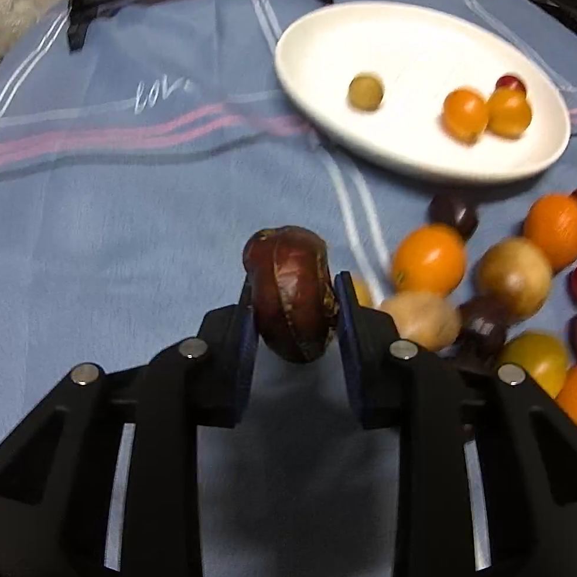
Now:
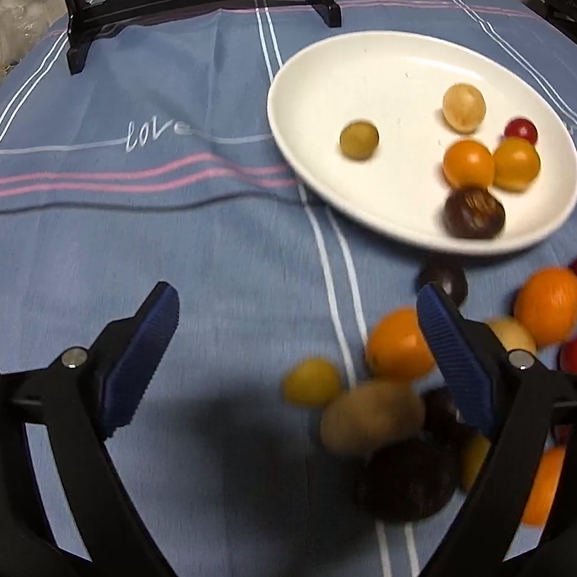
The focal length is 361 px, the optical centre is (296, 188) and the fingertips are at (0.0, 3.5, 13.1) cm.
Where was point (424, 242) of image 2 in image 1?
[437, 168]
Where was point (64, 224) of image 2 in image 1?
[75, 180]
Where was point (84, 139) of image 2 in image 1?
[92, 101]
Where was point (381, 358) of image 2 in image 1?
[409, 271]
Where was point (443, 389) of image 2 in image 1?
[474, 300]
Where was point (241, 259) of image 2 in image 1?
[259, 197]
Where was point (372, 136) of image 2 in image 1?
[377, 89]
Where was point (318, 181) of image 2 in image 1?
[333, 120]
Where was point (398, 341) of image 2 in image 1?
[423, 253]
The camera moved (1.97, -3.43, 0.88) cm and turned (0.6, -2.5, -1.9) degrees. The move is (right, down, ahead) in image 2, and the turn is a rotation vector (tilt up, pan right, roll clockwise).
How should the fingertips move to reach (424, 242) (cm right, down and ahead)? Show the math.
Same point in image 1: (437, 168)
Lens distortion: small
Corrected for the turn = (437, 168) rotated by (-0.6, 2.5, 1.9) degrees = (456, 176)
Disparity in y = 176 - 242 = -66 px
Pixels from centre = 176 - 188 = -12 px
Depth = (focal length * move down - pixels from centre * move ahead) / disparity = (361 * (-3.43) - (-12) * 0.88) / (-66) = (-1238.23 - (-10.56)) / (-66) = -1227.67 / (-66) = 18.6 cm
Right of the camera ≈ 7.0 cm
Down from the camera ≈ 2.9 cm
Offset = (right, down, depth) - fingertips = (7.0, 2.9, 18.6) - (0.0, 3.5, 13.1) = (7.0, -0.6, 5.5) cm
Between the fingers? no
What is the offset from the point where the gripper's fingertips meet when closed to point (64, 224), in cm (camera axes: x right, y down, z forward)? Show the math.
Same point in image 1: (75, 180)
Lens distortion: too large to triangulate
Depth by eye ≈ 21.4 cm
Right of the camera ≈ -16.2 cm
Down from the camera ≈ 2.5 cm
Offset = (right, down, depth) - fingertips = (-16.2, 2.5, 21.4) - (0.0, 3.5, 13.1) = (-16.2, -1.0, 8.3) cm
Between the fingers? no
